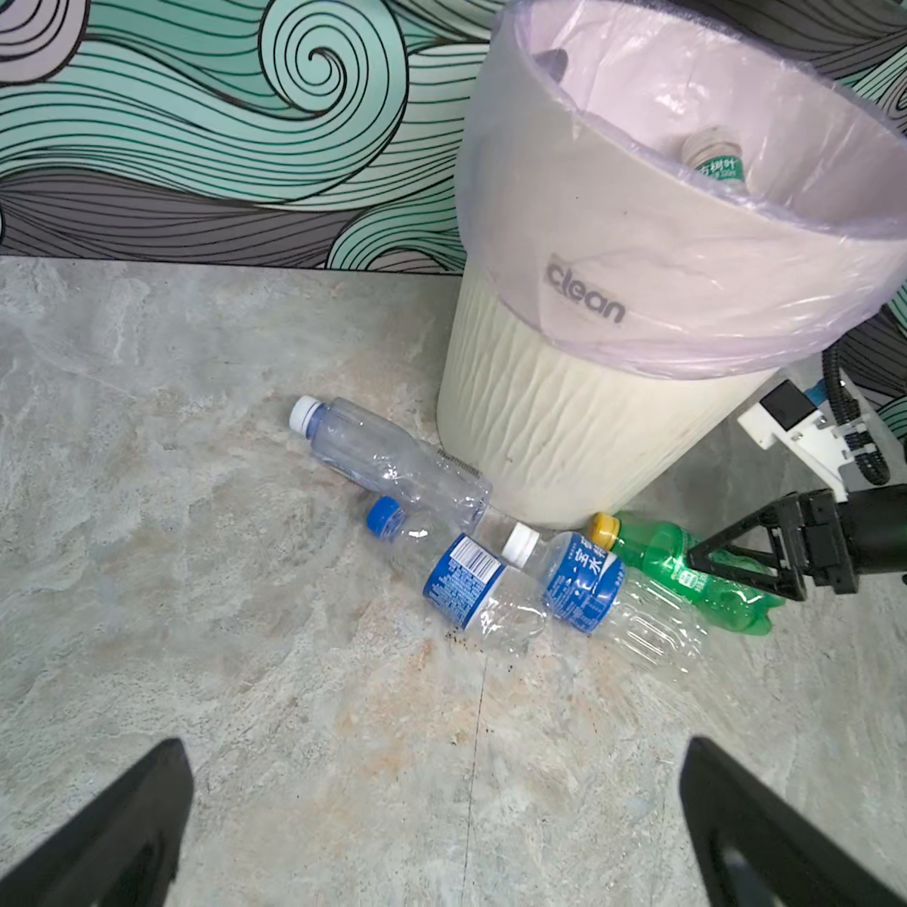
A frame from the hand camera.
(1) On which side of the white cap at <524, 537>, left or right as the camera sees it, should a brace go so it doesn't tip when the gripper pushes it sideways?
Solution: Right.
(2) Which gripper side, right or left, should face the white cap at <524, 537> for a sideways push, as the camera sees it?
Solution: Right.
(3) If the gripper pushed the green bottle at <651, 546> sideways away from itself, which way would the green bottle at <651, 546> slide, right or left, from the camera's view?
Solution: Right.
